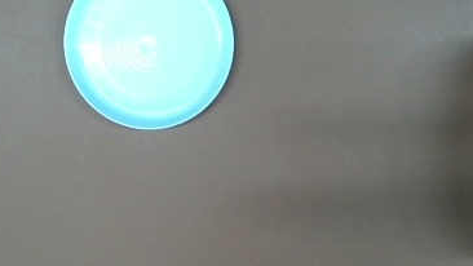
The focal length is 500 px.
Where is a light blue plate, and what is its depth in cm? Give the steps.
Location: (147, 41)
Edge pixels: (63, 42), (233, 42)
Size in the image = 233 − 63 = 170 px
Actual size ≈ 18.5 cm
Distance = focal length × actual size ÷ size in the image = 500 × 18.5 ÷ 170 = 54.4 cm
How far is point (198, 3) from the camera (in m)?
0.545
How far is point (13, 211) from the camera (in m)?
0.594
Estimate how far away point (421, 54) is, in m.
0.556
